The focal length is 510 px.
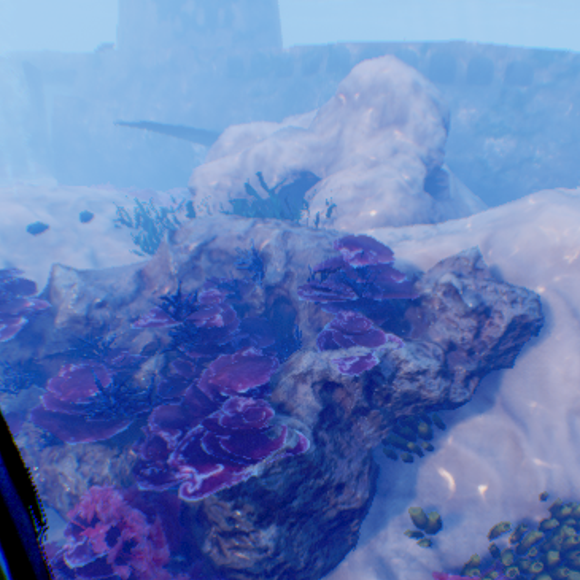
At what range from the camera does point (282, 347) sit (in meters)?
7.79

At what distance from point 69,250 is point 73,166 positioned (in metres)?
15.9

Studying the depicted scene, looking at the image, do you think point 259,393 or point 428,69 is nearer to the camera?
point 259,393

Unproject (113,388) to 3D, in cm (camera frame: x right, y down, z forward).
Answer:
(-229, 133, 666)

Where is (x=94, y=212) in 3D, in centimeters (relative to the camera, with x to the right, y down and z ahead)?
(-547, -202, 1534)

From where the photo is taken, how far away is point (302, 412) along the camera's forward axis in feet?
19.4

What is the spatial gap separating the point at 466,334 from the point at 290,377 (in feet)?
8.29

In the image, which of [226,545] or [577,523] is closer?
[226,545]

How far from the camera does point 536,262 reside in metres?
7.64

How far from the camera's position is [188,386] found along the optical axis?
6.98 metres

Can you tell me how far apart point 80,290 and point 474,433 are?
267 inches

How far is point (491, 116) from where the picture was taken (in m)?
17.9

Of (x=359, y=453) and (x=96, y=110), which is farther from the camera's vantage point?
(x=96, y=110)

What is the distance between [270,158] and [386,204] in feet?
13.9

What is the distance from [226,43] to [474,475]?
2380 centimetres

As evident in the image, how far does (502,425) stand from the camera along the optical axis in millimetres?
6981

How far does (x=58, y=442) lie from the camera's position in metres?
7.11

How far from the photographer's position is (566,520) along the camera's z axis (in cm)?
600

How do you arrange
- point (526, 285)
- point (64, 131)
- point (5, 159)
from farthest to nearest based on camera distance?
point (5, 159) → point (64, 131) → point (526, 285)

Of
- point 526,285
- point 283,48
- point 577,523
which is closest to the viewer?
point 577,523

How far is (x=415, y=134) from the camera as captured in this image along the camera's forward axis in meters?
12.9

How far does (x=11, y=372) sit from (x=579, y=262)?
8673 millimetres

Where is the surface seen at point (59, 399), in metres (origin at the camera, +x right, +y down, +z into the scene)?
(-3.05, 1.50, 6.80)
